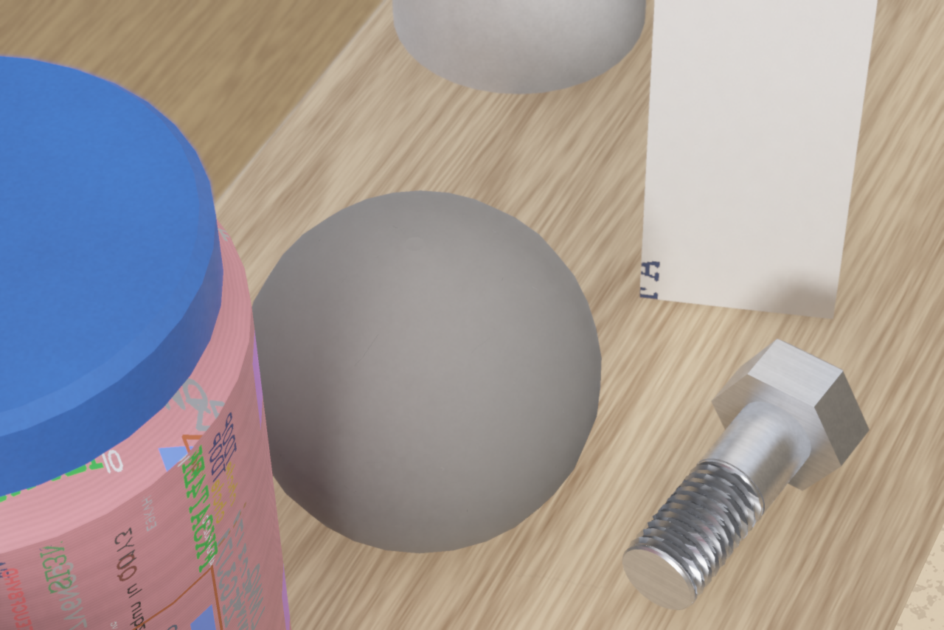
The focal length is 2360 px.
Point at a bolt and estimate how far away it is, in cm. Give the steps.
Pixel: (747, 468)
Edge pixels: (625, 570), (842, 369)
Size in pixels = √((842 - 625)² + (570 - 369)²) = 296 px
Real size ≈ 5.7 cm
Depth = focal length · real size / size in pixels = 2360 · 5.7 / 296 = 45.4 cm
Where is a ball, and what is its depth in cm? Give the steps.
Pixel: (424, 371)
Edge pixels: (409, 191), (453, 550)
Size in pixels = √((453 - 409)² + (550 - 191)²) = 362 px
Real size ≈ 6.5 cm
Depth = focal length · real size / size in pixels = 2360 · 6.5 / 362 = 42.4 cm
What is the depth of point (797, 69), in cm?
44.2
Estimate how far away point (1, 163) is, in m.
0.322
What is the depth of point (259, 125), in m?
1.624
